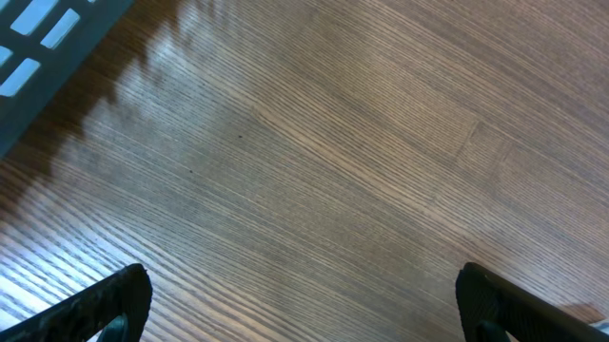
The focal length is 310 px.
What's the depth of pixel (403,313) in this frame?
Around 0.253 m
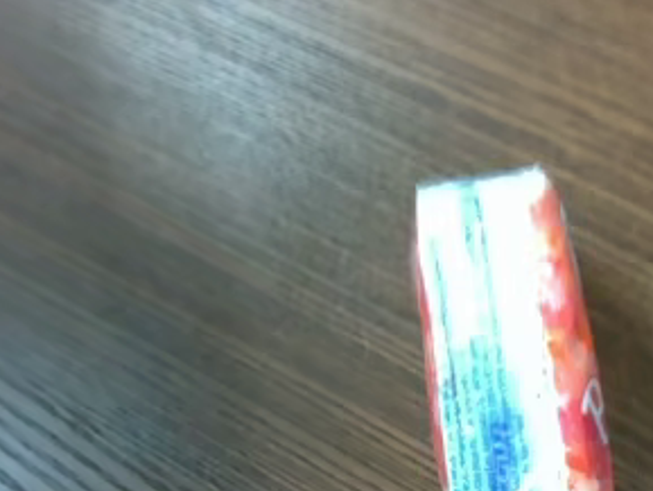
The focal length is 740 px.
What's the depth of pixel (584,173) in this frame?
Around 0.176 m
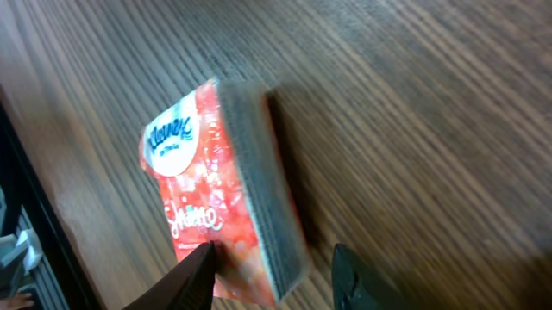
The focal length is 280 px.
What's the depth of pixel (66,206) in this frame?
Around 0.237 m
